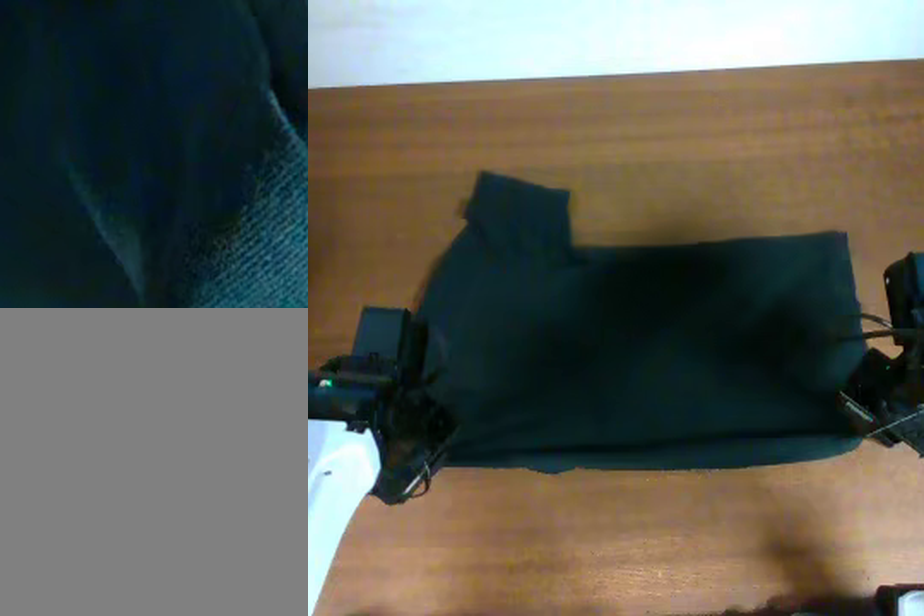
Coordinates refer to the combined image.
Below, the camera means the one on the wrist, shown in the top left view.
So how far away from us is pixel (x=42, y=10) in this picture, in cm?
13
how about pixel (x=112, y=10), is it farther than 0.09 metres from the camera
Yep
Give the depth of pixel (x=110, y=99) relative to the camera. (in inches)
5
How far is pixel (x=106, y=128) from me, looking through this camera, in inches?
5
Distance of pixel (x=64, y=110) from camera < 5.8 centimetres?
Nope
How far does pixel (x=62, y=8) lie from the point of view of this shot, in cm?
13
